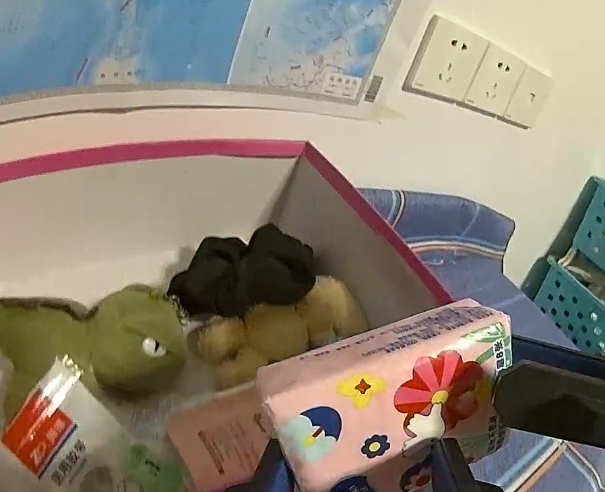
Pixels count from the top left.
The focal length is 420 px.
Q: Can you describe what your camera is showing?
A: My gripper is holding a pink flowered pack over an open, pink-edged box containing plush items, a black fabric item and some packages, with a blue striped cloth behind it and sockets on the wall.
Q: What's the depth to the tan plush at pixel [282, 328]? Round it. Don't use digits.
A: twenty-eight centimetres
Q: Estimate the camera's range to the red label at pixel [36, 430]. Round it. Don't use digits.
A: sixteen centimetres
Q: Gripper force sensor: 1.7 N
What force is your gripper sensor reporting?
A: 1.7 N
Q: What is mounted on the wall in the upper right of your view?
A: It is a row of white electrical wall plates with sockets.
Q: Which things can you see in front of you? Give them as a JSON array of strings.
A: ["pink flowered pack", "open box with pink edges", "green plush toy", "tan plush item", "black fabric item", "plastic package with a red label", "blue striped cloth", "wall sockets", "poster", "teal basket"]
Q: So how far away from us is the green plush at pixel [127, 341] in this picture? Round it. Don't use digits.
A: twenty-one centimetres
